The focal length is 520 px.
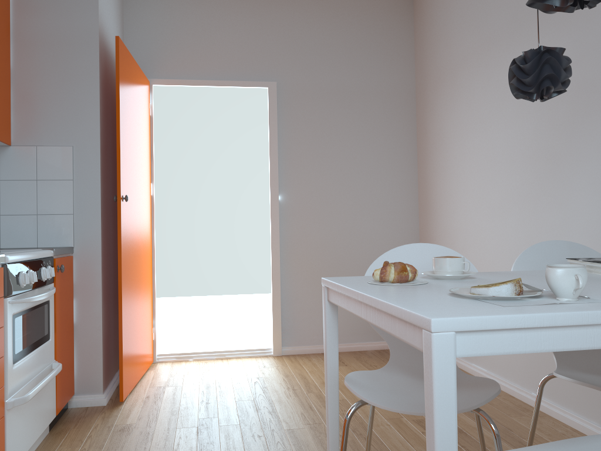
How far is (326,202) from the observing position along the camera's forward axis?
3.99 m

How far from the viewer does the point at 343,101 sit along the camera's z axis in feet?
13.2

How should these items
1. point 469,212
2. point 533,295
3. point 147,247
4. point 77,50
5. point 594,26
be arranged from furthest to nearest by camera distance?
1. point 147,247
2. point 469,212
3. point 77,50
4. point 594,26
5. point 533,295

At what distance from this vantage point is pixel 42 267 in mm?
2244

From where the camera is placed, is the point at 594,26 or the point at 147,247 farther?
the point at 147,247

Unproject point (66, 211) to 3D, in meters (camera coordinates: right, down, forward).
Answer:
(-1.19, -0.04, 2.83)

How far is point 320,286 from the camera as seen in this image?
3.97m

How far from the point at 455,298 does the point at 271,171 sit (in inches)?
113

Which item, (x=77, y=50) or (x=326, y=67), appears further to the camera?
(x=326, y=67)

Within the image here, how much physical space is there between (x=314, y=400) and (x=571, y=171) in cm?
173

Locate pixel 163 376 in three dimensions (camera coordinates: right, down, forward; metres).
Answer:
(-0.79, 1.02, 3.37)

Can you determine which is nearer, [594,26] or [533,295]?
[533,295]

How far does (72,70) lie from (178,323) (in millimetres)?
9518

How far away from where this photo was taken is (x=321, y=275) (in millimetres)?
3975

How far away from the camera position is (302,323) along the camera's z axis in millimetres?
3943

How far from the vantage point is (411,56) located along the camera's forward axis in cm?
413

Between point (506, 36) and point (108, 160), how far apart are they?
2.39m

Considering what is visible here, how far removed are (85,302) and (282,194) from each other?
65.5 inches

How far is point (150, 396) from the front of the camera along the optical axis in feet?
9.71

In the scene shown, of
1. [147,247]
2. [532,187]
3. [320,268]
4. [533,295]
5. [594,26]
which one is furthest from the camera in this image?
[320,268]

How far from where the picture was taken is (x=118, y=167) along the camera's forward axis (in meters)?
2.87

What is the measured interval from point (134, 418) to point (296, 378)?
1.06m

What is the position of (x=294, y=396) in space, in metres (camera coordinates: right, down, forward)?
(0.05, 0.99, 2.91)
